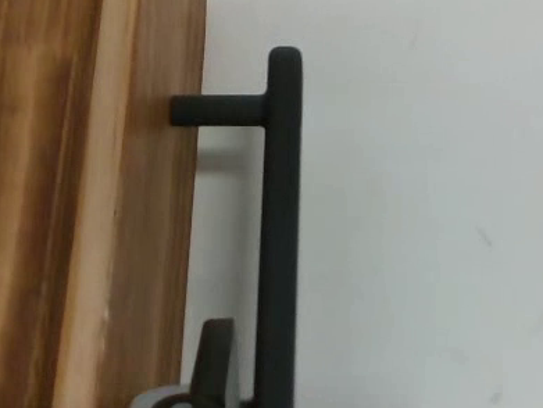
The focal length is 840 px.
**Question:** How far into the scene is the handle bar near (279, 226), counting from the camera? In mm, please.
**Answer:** 325

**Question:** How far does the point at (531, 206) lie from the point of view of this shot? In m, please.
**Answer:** 0.381

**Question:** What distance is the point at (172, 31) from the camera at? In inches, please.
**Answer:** 14.4

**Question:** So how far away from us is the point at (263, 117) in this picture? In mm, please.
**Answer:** 350

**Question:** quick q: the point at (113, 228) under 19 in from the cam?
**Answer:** Yep.

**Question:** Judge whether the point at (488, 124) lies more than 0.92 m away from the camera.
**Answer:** Nope.

